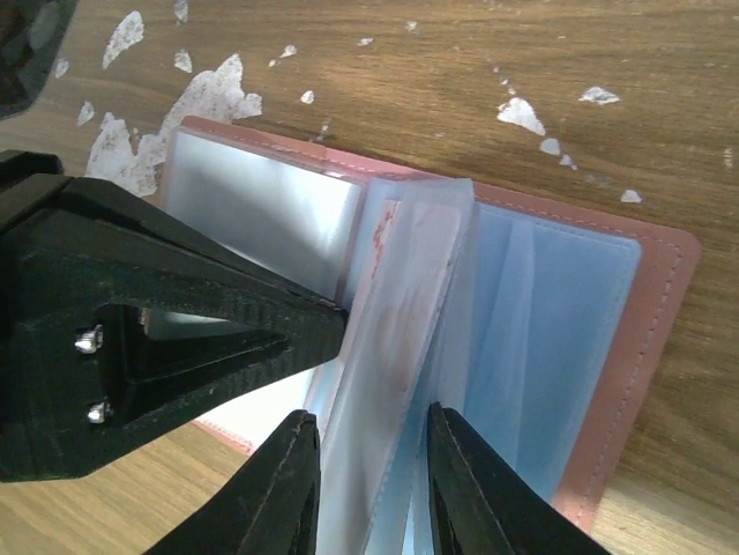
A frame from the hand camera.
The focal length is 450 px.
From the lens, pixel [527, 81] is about 120 mm away.
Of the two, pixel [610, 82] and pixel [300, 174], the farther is pixel [300, 174].
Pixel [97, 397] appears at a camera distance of 108 mm.
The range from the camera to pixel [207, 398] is 122 mm.
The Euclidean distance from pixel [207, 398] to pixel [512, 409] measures 82 mm.
